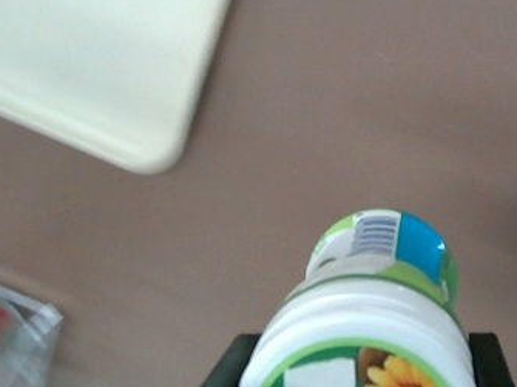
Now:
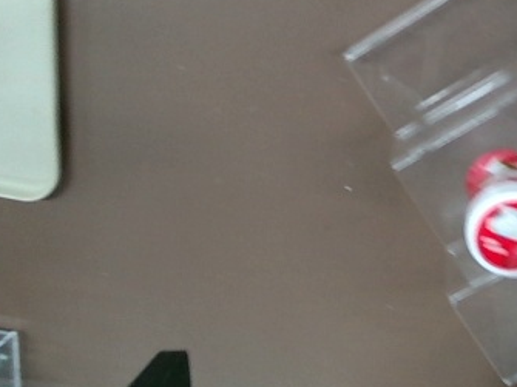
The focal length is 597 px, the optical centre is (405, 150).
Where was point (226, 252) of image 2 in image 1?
hidden
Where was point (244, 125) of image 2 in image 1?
[437, 146]
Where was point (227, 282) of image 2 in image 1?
hidden
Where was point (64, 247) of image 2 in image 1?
[152, 229]
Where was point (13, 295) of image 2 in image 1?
[67, 267]
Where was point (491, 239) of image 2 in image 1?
out of view
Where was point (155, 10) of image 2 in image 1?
out of view
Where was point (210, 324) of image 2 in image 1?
hidden
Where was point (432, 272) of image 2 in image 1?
out of view
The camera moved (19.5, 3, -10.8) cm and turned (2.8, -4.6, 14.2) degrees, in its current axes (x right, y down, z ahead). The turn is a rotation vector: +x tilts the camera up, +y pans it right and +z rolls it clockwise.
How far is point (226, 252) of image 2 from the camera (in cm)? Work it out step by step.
Match in image 1: hidden, so can't triangulate
Depth by eye: about 55.5 cm
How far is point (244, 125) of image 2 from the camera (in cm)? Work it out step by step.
Match in image 1: (437, 146)
Lens distortion: small
With the camera's turn undone = (437, 146) rotated by (-2.8, 4.6, -14.2) degrees = (487, 161)
Shift in x = 487 - 244 = 243 px
Pixels from centre = 487 - 405 = 82 px
Depth = (focal length * move right - pixels from centre * move ahead) / shift = (597 * 19.5 - 82 * (-10.8)) / 243 = (11641.5 - (-885.6)) / 243 = 12527.1 / 243 = 51.6 cm
